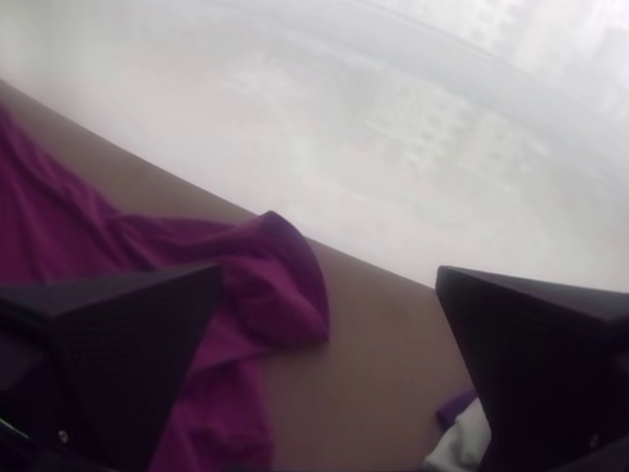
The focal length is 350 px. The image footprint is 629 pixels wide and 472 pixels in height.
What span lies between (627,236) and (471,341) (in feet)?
1.596

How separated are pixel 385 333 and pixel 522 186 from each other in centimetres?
25.9

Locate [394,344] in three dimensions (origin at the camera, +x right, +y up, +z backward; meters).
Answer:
(0.067, -0.095, -0.284)

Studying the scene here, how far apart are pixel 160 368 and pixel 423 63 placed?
0.378 metres

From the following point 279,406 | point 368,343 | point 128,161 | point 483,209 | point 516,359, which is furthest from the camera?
point 483,209

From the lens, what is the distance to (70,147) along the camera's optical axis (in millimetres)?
323

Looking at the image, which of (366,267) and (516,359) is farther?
(366,267)

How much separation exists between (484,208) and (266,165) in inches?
11.10

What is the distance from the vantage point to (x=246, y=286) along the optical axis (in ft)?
0.849

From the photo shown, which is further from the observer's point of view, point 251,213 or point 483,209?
point 483,209

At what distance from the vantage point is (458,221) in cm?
41.2

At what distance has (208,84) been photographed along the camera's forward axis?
1.320 ft

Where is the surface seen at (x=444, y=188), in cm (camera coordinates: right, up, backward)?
(16.4, 5.8, -41.4)

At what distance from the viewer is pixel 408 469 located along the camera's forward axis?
0.211 metres

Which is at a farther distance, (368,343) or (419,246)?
(419,246)

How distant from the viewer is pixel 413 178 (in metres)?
0.417

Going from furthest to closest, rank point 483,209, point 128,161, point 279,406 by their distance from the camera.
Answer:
1. point 483,209
2. point 128,161
3. point 279,406

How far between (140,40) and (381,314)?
1.571 ft

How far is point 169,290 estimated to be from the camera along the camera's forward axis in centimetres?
7.5

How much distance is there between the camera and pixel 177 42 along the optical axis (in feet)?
1.269

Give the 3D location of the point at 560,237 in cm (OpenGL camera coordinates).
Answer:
(33.9, -1.5, -39.3)

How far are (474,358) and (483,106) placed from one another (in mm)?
347

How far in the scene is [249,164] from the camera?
1.284 feet
